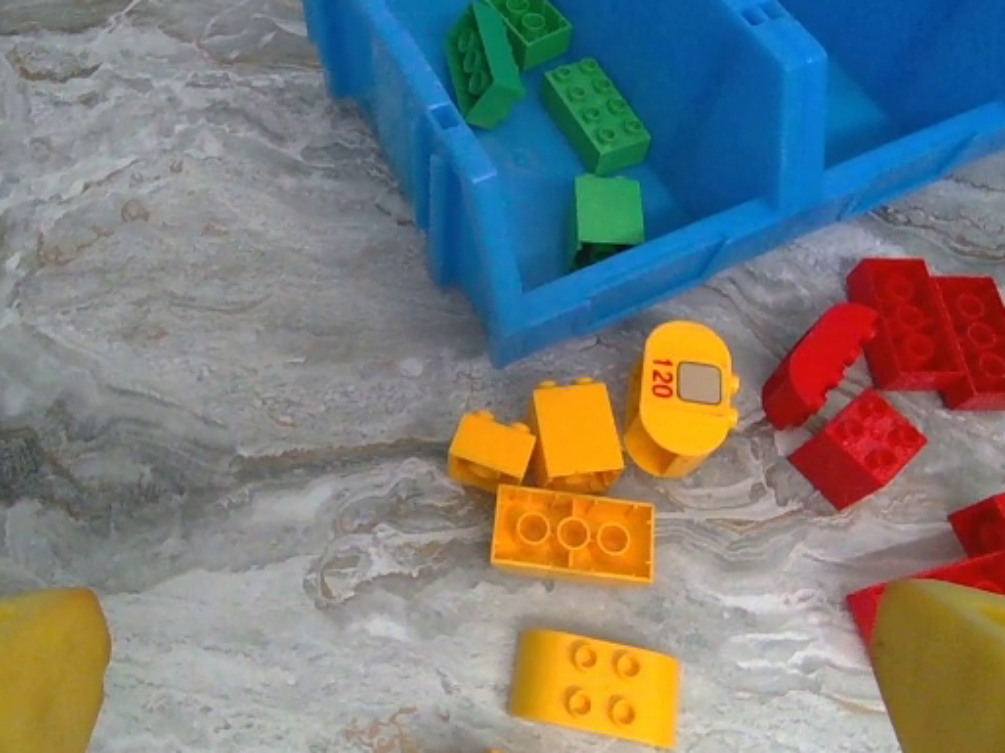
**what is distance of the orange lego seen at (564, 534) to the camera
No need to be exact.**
roughly 0.31 metres

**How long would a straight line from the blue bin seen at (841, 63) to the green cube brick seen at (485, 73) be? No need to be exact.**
roughly 0.23 metres

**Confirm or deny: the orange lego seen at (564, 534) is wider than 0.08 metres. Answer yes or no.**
no

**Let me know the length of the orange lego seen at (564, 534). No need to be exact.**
roughly 0.06 metres

